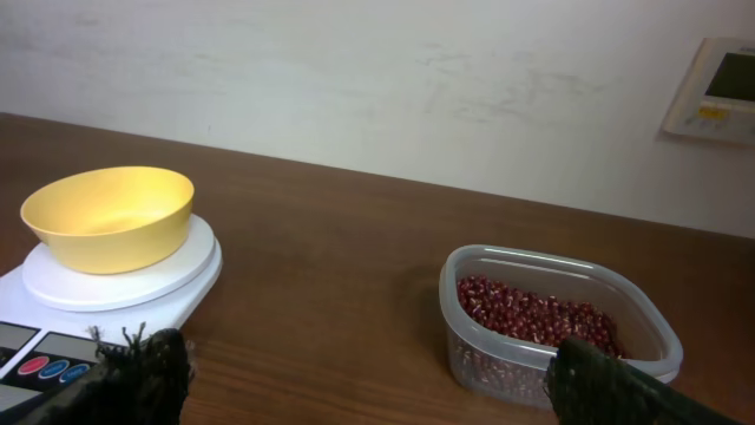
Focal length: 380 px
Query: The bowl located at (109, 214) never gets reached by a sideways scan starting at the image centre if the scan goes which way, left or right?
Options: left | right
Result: right
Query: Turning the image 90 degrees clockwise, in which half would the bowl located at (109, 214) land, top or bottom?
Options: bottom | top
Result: top
